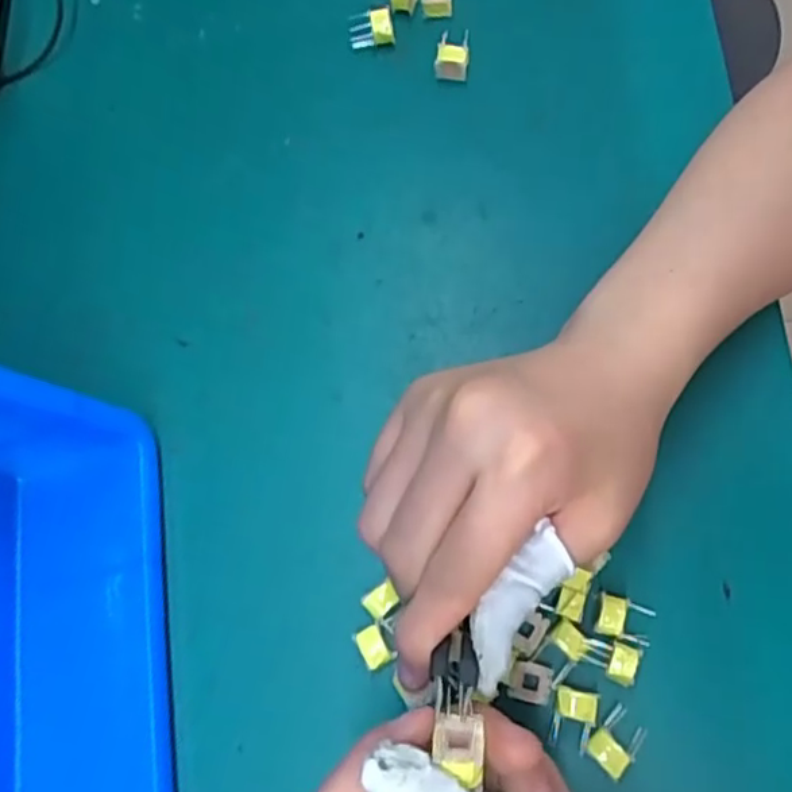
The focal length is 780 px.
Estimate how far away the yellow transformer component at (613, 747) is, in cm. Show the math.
Edges: (642, 727), (601, 769)
Actual span ≈ 2.2 cm
Span in the image = √((642 − 601)² + (769 − 727)²) = 59 px
Distance = focal length × actual span ÷ span in the image = 780 × 2.2 ÷ 59 = 29.1 cm
